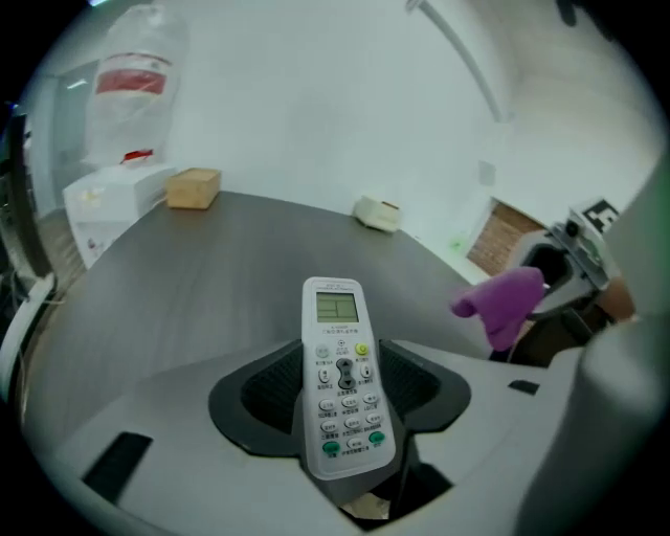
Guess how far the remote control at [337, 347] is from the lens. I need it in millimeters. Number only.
103
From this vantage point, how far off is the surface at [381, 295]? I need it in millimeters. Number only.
305
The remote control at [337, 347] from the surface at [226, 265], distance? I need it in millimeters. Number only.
222
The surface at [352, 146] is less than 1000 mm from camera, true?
yes
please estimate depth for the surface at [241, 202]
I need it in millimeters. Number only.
469
